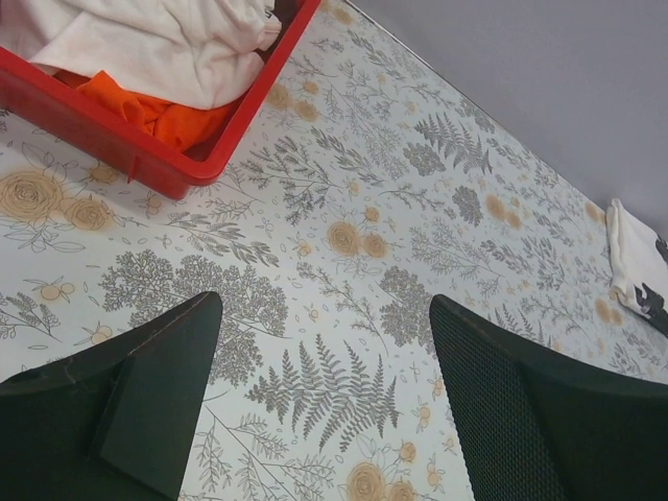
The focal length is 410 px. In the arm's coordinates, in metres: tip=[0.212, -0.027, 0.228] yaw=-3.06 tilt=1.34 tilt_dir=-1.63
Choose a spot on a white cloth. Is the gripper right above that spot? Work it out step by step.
White cloth: pixel (184, 52)
Going straight down, the gripper lands at: (182, 374)
Offset right in the picture ≈ -0.051 m
Offset up in the picture ≈ 0.266 m
Picture right, in the arm's axes = (cos(yaw), sin(yaw)) = (cos(-3.06), sin(-3.06)) = (-0.997, -0.082)
Picture up, in the arm's axes = (-sin(yaw), cos(yaw)) = (0.082, -0.997)
Move = offset right × picture right + offset up × picture up = -0.051 × (-0.997, -0.082) + 0.266 × (0.082, -0.997) = (0.073, -0.261) m
Goal = tip + move = (0.212, -0.027) + (0.073, -0.261) = (0.285, -0.288) m
Length of the move = √(0.073² + (-0.261)²) = 0.271 m
Lined up (within 0.02 m)? 0.271 ≥ 0.02, so no
